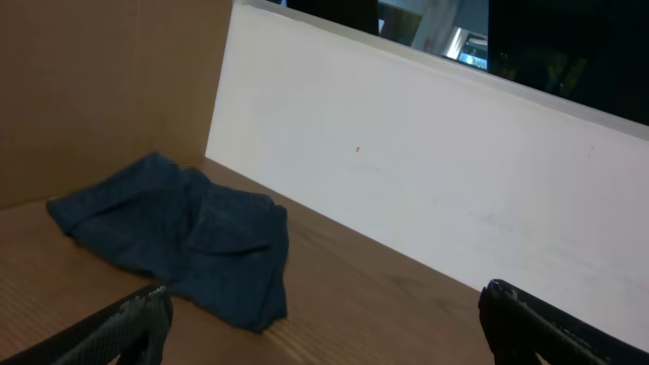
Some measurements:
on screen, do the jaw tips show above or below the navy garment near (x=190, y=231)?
The jaw tips appear below the navy garment near (x=190, y=231) in the picture.
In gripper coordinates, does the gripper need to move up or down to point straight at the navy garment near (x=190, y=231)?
In the tool frame, pointing straight at the navy garment near (x=190, y=231) requires the gripper to move down.
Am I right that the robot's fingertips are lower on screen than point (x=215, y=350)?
No.
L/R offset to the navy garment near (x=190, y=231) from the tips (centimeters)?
Roughly 19.5 cm left for the navy garment near (x=190, y=231).
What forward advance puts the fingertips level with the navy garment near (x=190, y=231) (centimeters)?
Something like 31.7 cm.
